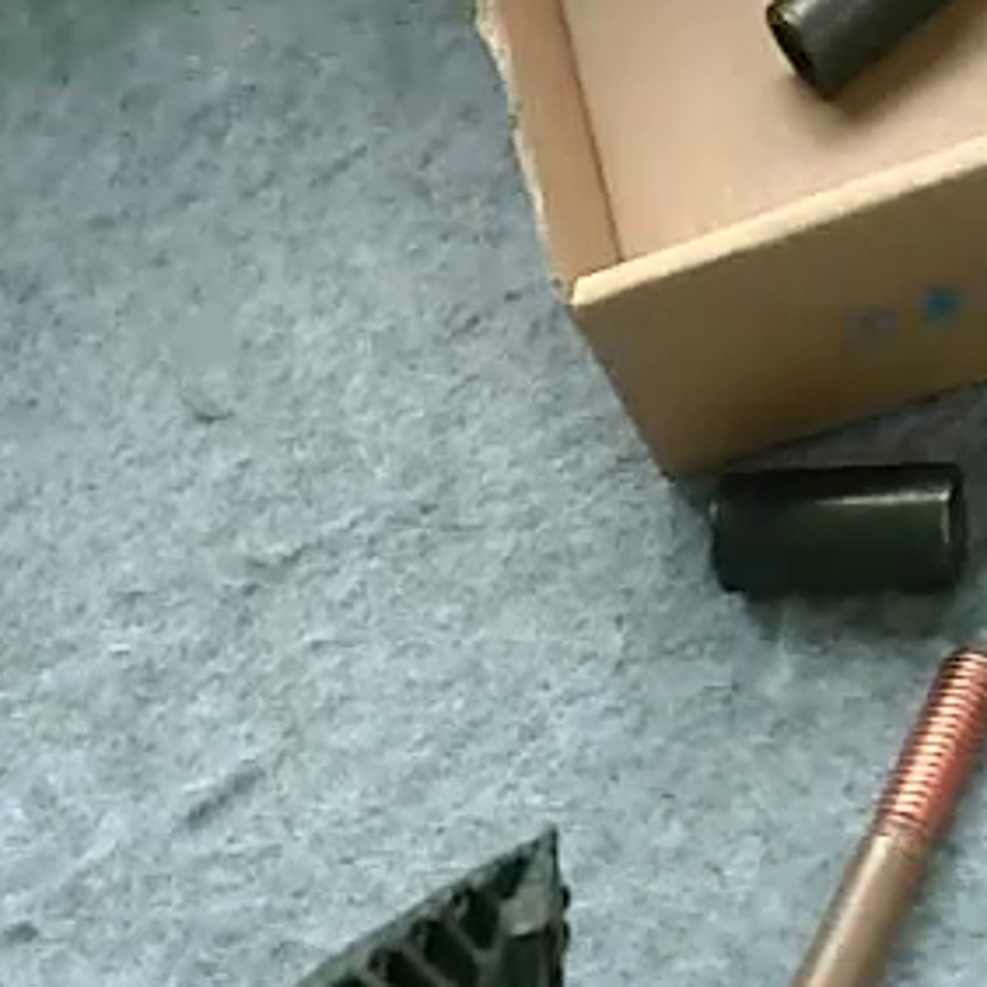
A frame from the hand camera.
- how long the loose sleeve at (838, 530) is? In cm, please.
= 3.6
- What does the loose sleeve at (838, 530) measure across? In cm, please.
= 1.8
- Give me the range from the camera to the loose sleeve at (838, 530). In cm, please.
= 22.0
